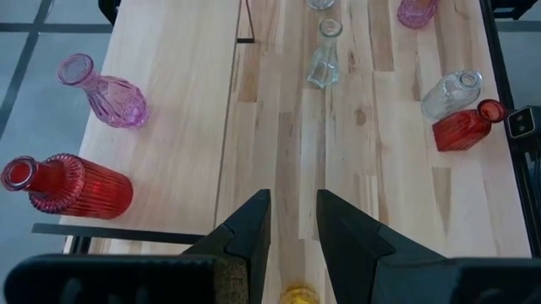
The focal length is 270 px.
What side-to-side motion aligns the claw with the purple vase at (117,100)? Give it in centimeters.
left: 19.2 cm
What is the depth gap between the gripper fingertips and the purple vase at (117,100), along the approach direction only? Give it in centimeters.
around 22.2 cm
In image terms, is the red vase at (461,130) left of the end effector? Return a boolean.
false
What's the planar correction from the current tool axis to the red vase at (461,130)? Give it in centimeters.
right: 28.3 cm / down: 5.4 cm
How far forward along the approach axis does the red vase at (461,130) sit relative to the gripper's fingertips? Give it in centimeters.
around 31.5 cm
